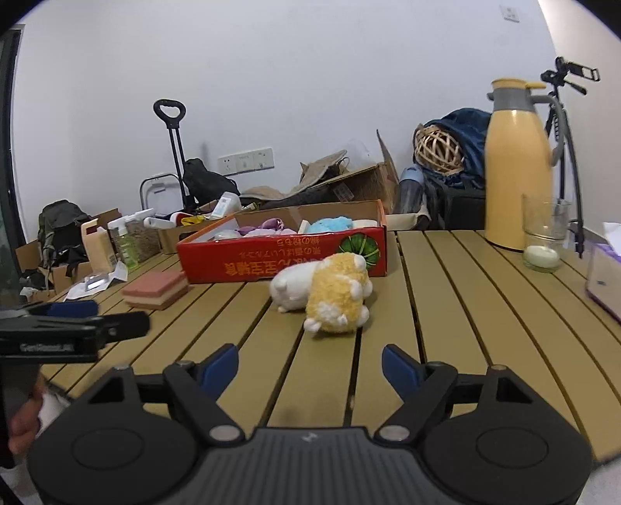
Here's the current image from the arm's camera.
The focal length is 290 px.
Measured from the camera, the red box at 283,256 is 39.8cm away.
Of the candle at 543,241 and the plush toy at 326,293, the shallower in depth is the plush toy.
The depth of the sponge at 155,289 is 36.9cm.
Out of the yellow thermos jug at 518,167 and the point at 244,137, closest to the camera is the yellow thermos jug at 518,167.
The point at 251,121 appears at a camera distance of 106.5cm.
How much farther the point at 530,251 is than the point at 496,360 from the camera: 13.6cm.
